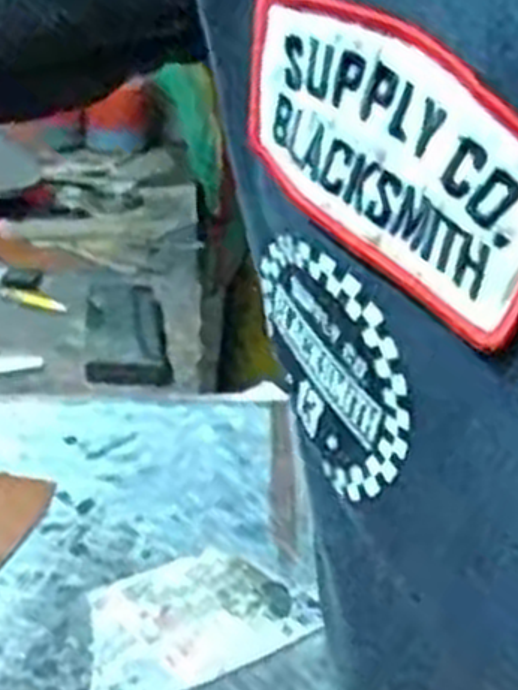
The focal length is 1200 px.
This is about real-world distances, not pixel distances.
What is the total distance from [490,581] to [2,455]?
1.534ft

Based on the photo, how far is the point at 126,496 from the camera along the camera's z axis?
0.62 meters

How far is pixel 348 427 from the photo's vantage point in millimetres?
258

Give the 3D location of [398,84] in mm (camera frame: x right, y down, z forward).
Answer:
(26, -48, 221)

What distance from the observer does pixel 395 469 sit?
0.25 meters

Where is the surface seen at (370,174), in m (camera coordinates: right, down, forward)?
(0.022, -0.033, 0.230)

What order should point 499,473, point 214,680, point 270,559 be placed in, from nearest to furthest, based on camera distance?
1. point 499,473
2. point 214,680
3. point 270,559

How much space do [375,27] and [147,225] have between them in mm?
920

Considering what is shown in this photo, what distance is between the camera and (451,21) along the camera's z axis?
20.9 cm

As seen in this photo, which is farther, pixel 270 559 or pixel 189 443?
pixel 189 443

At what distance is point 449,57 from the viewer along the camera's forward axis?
211 mm

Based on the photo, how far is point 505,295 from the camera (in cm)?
21.4

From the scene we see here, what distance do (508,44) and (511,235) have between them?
0.03m

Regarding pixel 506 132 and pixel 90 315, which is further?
pixel 90 315

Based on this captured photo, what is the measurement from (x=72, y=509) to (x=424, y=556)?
1.264 ft

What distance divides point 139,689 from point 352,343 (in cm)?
30.5

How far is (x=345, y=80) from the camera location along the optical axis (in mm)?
227

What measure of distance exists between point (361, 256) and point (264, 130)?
0.04 meters

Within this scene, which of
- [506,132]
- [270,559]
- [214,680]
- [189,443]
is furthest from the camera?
[189,443]

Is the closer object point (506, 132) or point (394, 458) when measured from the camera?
point (506, 132)

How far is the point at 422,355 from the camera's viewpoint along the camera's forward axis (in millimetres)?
233

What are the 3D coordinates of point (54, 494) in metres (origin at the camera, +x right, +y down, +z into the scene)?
(-0.104, 0.075, 0.622)

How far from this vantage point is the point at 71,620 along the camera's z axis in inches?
21.38
